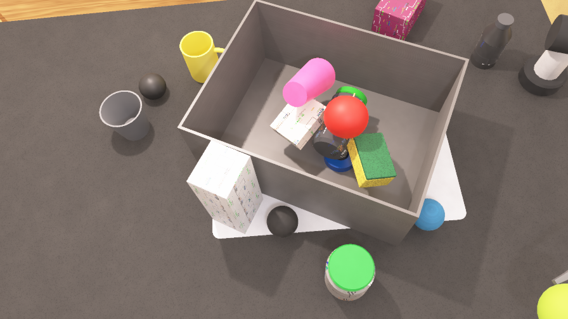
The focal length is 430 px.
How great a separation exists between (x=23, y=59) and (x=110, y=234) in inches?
20.09

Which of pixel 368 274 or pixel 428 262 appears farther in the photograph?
pixel 428 262

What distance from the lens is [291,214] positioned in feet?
2.456

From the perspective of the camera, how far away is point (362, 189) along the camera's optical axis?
0.810 m

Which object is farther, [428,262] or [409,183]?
[409,183]

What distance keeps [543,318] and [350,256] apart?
260 mm

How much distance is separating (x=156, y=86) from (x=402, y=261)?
59.2cm

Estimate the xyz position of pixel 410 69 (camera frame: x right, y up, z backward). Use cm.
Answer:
(23.5, 16.7, -79.5)

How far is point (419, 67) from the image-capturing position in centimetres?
78.0

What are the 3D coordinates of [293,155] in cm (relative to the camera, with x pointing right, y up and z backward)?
(1.8, 0.8, -84.9)

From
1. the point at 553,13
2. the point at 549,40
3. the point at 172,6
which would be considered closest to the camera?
the point at 549,40

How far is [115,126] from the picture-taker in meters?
0.813

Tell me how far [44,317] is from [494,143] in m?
0.888

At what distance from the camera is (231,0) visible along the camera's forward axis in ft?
3.417

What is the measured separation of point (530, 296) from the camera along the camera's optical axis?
2.343ft

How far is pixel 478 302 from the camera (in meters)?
0.715

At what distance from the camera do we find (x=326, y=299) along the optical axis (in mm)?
733
